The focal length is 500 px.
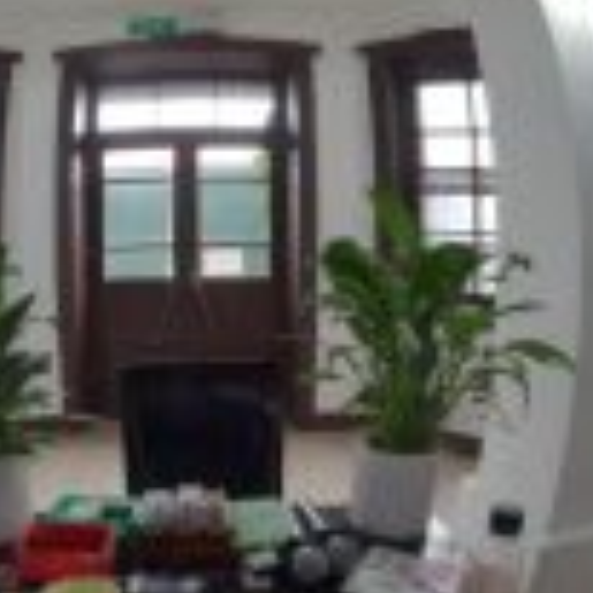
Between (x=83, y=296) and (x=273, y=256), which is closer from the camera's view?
(x=83, y=296)

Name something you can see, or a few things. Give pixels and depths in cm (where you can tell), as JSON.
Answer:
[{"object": "clear bottle", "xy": [498, 572]}, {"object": "red box", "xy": [66, 544]}, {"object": "dark wooden door", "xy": [187, 210], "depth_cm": 387.6}]

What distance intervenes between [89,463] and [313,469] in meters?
1.437

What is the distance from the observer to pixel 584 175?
1.203m

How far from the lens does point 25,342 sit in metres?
3.324

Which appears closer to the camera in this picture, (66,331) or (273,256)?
(66,331)

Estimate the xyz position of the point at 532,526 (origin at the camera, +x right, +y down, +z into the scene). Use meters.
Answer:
(0.755, 0.640, 1.300)

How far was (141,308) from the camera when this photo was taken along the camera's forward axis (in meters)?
3.847

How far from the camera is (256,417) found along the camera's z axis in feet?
3.903

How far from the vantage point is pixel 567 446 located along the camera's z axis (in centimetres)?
122.6

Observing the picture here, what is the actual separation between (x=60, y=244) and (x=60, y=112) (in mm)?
1035

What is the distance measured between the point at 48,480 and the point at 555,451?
2638 millimetres

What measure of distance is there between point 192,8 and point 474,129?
226.0 cm

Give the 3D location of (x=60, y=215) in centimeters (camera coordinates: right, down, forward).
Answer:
(-164.4, -65.1, 332.2)

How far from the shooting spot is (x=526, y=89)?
1.371 metres

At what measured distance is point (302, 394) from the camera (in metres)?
3.717

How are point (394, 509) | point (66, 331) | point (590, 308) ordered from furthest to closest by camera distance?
point (66, 331) → point (590, 308) → point (394, 509)

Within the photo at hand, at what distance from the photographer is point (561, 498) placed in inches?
48.63
